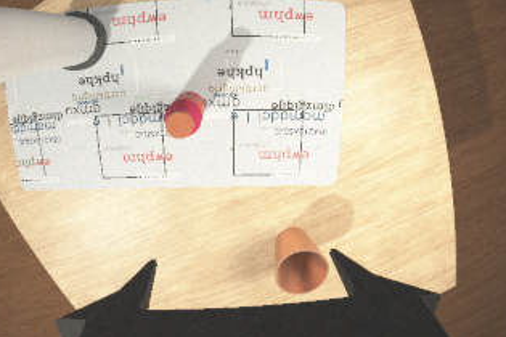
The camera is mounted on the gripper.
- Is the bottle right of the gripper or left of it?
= left
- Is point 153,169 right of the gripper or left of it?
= left
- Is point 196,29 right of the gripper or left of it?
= left
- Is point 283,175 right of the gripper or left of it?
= right
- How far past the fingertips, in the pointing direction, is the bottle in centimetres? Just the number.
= 24.2
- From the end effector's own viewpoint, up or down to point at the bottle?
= up
